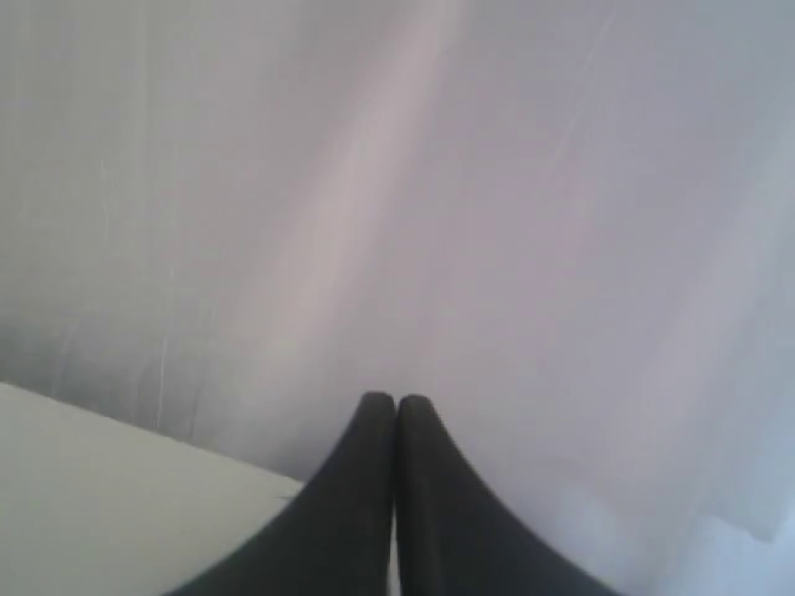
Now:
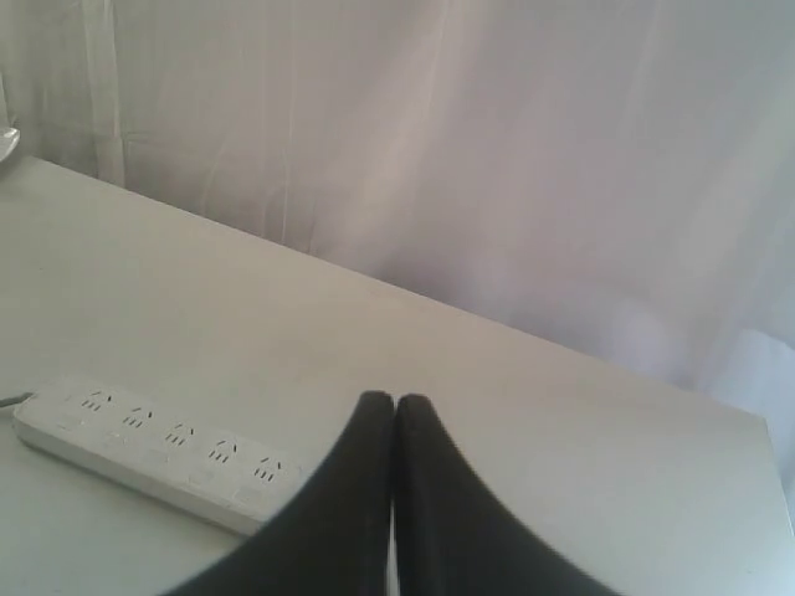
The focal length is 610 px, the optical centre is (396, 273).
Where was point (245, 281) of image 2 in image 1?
[101, 490]
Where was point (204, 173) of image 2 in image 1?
[58, 334]
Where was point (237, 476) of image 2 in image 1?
out of view
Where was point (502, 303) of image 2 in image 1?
hidden
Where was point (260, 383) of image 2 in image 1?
out of view
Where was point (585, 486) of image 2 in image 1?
out of view
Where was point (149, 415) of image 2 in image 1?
out of view
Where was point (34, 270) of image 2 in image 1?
out of view
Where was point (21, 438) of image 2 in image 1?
out of view
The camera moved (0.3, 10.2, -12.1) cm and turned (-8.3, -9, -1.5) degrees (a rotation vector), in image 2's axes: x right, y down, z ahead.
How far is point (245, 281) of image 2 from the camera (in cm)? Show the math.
Match in image 1: (101, 490)
Lens distortion: small
Without the rotation = (101, 490) rotated by (8.3, 9, 1.5) degrees = (216, 379)
Disparity in y = 379 - 281 = 98 px
Pixels from centre = 379 - 273 = 106 px
Depth = (focal length × move down - pixels from centre × move ahead) / disparity = (610 × 10.2 - 106 × (-12.1)) / 98 = (6222 - (-1282.6)) / 98 = 7504.6 / 98 = 76.6 cm
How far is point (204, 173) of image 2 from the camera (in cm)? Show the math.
Match in image 1: (58, 334)
Lens distortion: small
Without the rotation = (58, 334) rotated by (8.3, 9, 1.5) degrees = (175, 237)
Disparity in y = 237 - 173 = 64 px
Pixels from centre = 237 - 273 = -36 px
Depth = (focal length × move down - pixels from centre × move ahead) / disparity = (610 × 10.2 - (-36) × (-12.1)) / 64 = (6222 - 435.6) / 64 = 5786.4 / 64 = 90.4 cm
